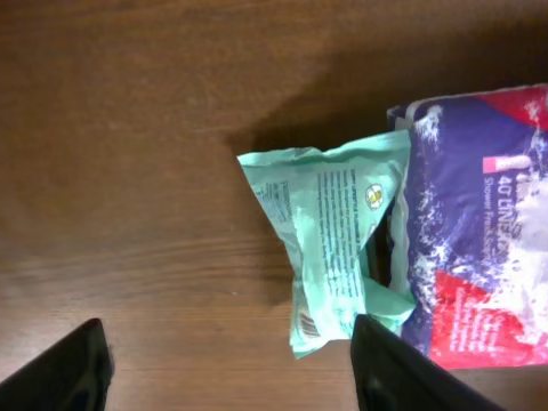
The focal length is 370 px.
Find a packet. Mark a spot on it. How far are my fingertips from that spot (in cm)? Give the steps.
Where the fingertips would meet: at (228, 338), depth ≈ 9.5 cm
Packet: at (493, 218), depth ≈ 15.2 cm
Ahead = object depth - fingertip depth = 15.2 - 9.5 = 5.7 cm
Right of the fingertips ≈ 10.9 cm
Down from the fingertips ≈ -2.9 cm
Total distance = √(ahead² + right² + down²) = √(5.7² + 10.9² + (-2.9)²) = 12.6 cm
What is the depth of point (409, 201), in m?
0.167
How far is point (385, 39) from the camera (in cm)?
18.9
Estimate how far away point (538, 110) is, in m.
0.146
